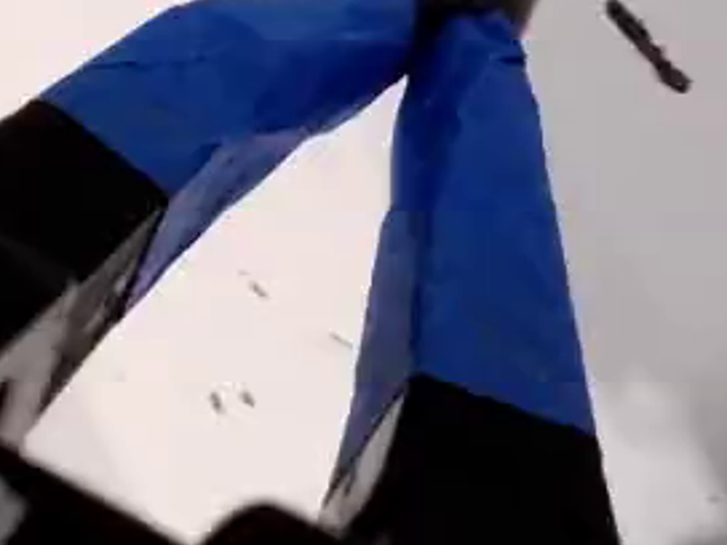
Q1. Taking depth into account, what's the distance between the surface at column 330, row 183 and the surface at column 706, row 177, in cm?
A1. Approximately 8.2 cm.

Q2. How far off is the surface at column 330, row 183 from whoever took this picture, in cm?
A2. The depth is 26.1 cm.

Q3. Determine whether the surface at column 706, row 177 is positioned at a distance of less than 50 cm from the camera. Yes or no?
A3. Yes.

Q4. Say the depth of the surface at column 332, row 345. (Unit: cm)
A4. Close to 27.6 cm.

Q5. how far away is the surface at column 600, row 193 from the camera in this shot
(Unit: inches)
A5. Estimated at 8.7 in.

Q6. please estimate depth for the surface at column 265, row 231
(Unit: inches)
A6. Roughly 11.0 in.

